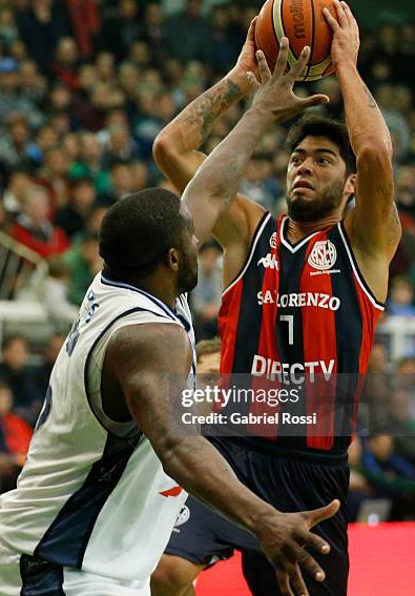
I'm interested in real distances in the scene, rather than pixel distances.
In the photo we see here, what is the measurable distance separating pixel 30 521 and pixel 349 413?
2.28 metres

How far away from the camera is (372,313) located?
767cm

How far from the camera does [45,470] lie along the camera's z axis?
18.8ft

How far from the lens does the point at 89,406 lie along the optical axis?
18.1 feet

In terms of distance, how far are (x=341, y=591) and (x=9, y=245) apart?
9.63 m

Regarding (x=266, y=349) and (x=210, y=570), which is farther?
(x=210, y=570)

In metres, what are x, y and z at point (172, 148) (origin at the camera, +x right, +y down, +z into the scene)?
(-0.14, -0.62, 8.04)

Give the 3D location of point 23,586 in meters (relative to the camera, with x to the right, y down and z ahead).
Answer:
(-0.53, 0.83, 5.62)

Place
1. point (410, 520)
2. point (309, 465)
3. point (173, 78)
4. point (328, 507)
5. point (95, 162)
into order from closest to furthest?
point (328, 507), point (309, 465), point (410, 520), point (95, 162), point (173, 78)

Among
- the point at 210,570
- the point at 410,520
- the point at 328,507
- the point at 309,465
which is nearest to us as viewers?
the point at 328,507

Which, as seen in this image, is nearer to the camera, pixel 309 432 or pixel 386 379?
pixel 309 432

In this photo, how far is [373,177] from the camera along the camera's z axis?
24.1 ft

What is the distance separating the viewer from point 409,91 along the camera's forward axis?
95.5 ft

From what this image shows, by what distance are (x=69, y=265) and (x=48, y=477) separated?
10.4 metres

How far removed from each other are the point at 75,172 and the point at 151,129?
3511mm

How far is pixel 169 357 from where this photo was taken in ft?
16.8

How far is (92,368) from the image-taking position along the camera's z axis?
5.48 meters

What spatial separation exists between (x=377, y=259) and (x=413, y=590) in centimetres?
293

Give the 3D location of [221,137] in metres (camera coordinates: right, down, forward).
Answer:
(0.16, -1.83, 22.17)

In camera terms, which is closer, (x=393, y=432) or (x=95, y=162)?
(x=393, y=432)

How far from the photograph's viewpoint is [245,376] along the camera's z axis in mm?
7694

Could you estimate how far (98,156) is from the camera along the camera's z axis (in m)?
20.2

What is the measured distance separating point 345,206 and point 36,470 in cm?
290
